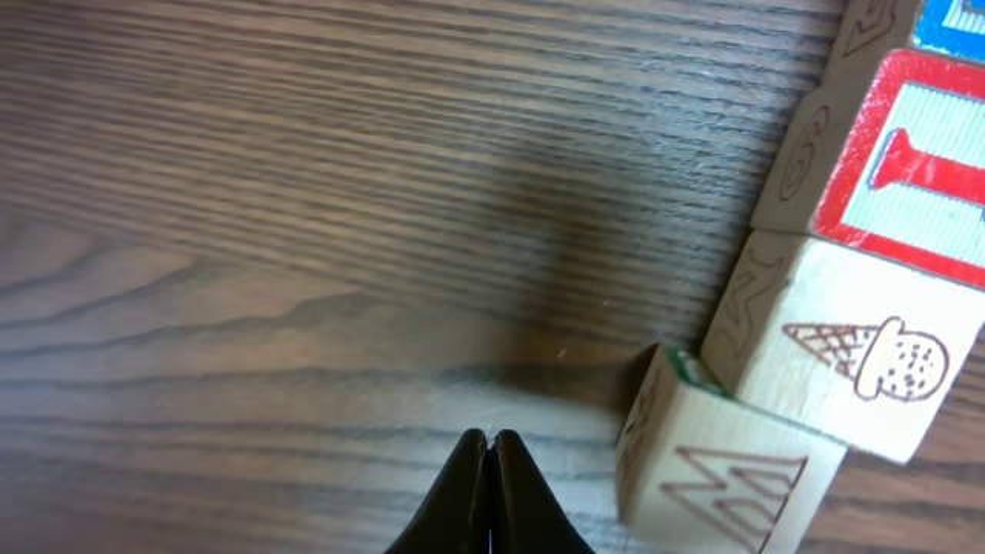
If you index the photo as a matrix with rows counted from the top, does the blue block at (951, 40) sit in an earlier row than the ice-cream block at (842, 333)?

Yes

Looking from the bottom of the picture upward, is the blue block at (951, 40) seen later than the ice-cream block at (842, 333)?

Yes

